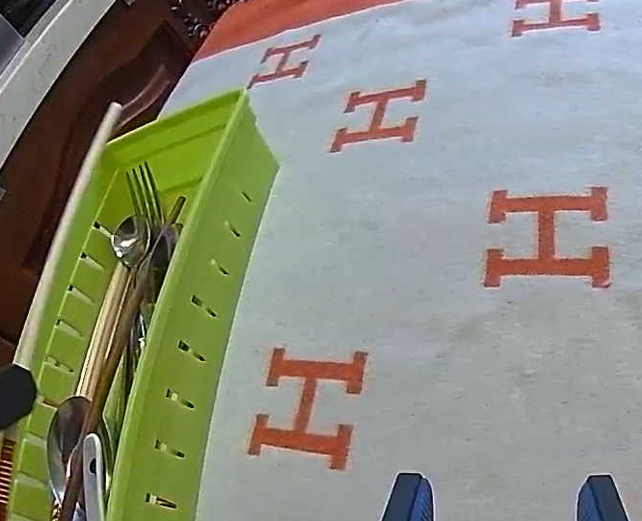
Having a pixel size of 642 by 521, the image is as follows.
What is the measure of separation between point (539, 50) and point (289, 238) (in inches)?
5.97

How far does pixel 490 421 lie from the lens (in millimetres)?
182

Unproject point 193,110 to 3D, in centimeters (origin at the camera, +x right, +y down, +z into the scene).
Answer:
(-7.1, -8.0, 30.6)

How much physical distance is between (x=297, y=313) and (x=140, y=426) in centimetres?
8.2

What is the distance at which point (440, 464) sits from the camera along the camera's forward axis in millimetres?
183

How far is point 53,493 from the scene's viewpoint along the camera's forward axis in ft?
0.90

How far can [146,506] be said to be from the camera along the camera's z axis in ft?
0.67

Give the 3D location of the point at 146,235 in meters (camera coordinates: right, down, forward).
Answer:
(-0.101, -0.016, 0.328)

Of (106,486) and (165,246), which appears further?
(165,246)

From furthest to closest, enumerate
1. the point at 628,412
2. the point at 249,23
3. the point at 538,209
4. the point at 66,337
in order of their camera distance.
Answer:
the point at 249,23 > the point at 66,337 > the point at 538,209 > the point at 628,412

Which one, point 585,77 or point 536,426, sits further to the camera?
point 585,77

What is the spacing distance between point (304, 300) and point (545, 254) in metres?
0.10

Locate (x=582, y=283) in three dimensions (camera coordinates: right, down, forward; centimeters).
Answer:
(9.0, 0.7, 19.0)

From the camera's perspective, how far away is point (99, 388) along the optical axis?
0.27 meters

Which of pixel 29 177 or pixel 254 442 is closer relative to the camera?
pixel 254 442

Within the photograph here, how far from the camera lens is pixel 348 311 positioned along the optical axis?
237mm

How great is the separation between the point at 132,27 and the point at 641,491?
600 millimetres

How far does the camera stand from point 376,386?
8.34 inches

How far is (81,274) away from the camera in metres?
0.32

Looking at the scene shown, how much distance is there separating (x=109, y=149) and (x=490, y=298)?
25.1cm

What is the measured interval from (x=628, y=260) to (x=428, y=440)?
0.308ft

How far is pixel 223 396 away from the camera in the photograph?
0.819ft

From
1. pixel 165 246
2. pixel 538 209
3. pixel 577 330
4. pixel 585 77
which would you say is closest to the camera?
pixel 577 330
